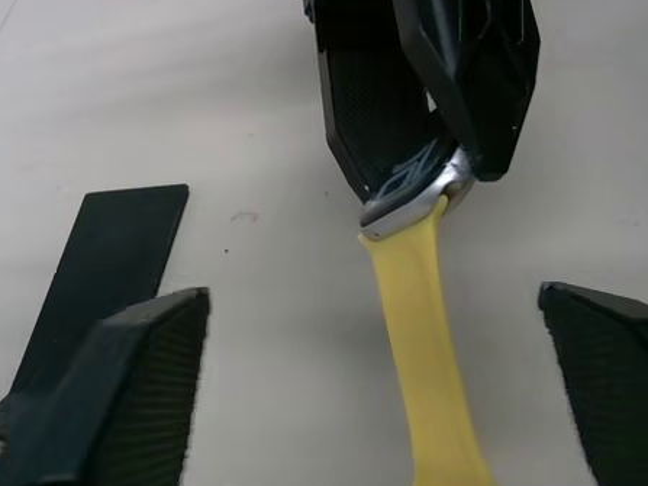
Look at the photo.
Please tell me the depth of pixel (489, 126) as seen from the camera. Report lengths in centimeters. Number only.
10.4
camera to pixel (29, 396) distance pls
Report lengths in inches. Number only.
8.9
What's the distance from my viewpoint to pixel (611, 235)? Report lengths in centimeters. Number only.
17.7
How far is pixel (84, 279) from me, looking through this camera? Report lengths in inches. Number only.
9.8
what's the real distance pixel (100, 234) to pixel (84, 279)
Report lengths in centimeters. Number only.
2.3
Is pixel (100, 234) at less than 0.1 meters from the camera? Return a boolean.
false
